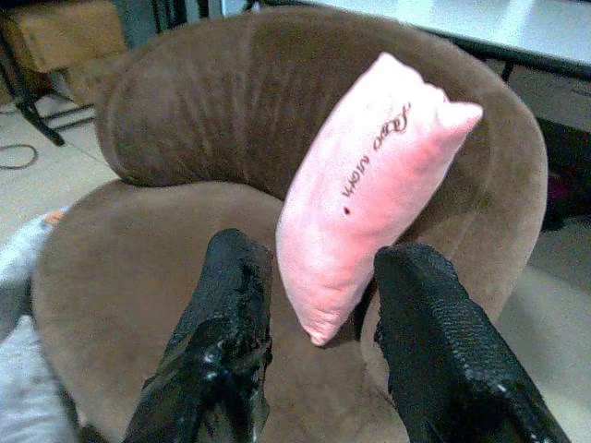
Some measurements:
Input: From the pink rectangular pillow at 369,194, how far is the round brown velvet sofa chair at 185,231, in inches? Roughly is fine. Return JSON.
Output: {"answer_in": 16}
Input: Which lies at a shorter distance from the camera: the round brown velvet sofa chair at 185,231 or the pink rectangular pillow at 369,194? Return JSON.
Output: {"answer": "pink rectangular pillow"}
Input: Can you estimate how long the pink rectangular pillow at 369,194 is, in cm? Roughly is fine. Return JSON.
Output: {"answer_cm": 35}
